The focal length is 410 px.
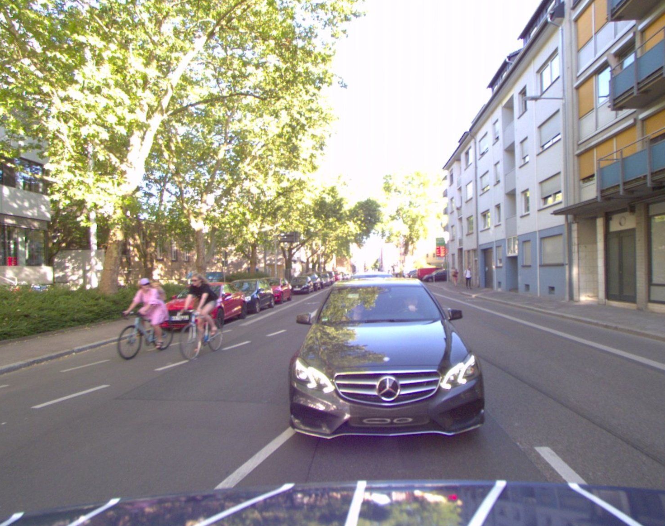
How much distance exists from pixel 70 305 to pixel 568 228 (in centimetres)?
1850

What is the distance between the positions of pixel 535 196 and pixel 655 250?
8850mm

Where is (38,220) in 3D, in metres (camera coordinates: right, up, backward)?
(-19.01, 2.69, -28.66)

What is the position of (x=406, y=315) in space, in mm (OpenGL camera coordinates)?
(1049, -727, -5539)

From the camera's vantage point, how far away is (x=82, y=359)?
973 cm

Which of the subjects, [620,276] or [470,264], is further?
[470,264]

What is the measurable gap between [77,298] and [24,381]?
791 cm

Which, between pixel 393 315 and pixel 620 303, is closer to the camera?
pixel 393 315

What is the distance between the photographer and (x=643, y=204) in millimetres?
12108

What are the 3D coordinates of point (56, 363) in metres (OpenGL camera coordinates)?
(-5.77, -2.15, -9.16)

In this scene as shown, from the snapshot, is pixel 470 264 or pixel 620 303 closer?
pixel 620 303

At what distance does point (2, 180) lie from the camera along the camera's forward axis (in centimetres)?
2636

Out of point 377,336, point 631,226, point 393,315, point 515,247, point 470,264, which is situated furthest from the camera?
point 470,264

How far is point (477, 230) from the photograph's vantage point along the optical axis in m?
32.1

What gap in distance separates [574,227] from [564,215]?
979mm

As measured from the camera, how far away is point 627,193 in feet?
36.0

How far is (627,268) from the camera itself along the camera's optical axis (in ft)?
43.3

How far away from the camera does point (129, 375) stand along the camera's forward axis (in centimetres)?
757

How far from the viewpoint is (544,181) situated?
19385 millimetres

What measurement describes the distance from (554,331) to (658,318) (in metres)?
3.49

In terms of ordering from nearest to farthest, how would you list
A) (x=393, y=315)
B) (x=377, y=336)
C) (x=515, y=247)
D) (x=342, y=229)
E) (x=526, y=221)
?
1. (x=377, y=336)
2. (x=393, y=315)
3. (x=526, y=221)
4. (x=515, y=247)
5. (x=342, y=229)

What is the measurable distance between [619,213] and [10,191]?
32098mm

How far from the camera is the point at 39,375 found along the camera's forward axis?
8.15m
